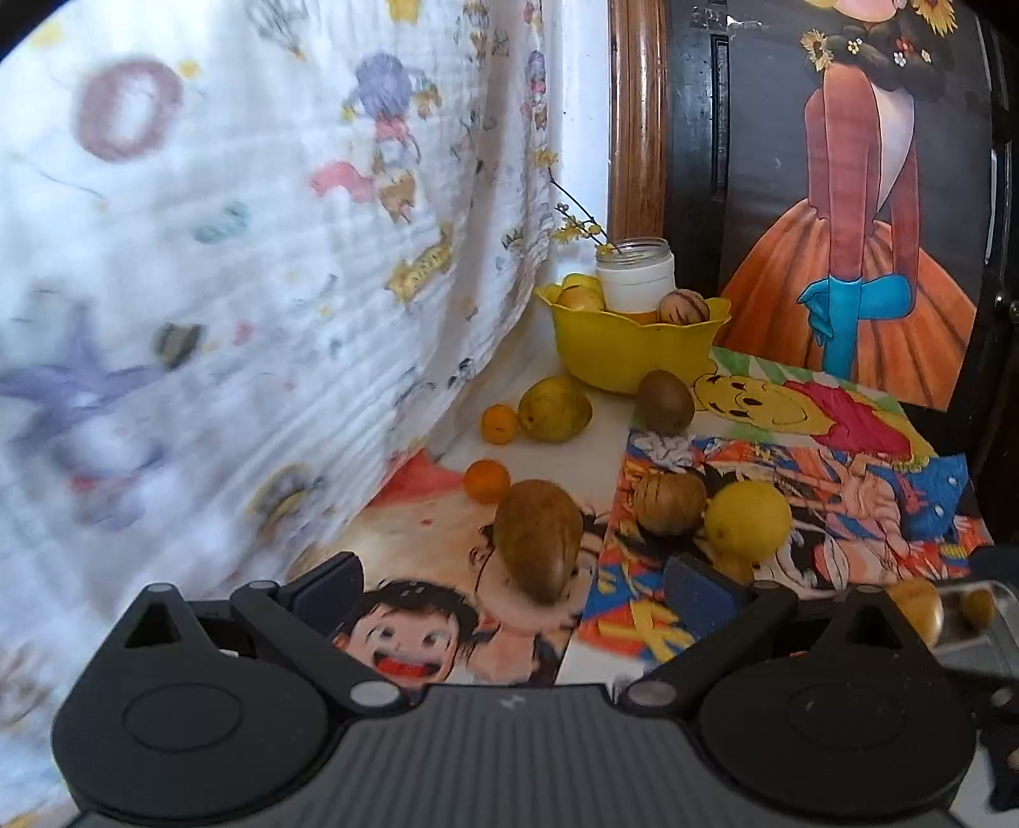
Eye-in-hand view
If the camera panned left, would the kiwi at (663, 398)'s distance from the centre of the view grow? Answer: Yes.
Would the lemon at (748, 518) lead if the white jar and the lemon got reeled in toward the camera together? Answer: Yes.
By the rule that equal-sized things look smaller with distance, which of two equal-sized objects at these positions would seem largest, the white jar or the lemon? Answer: The lemon.
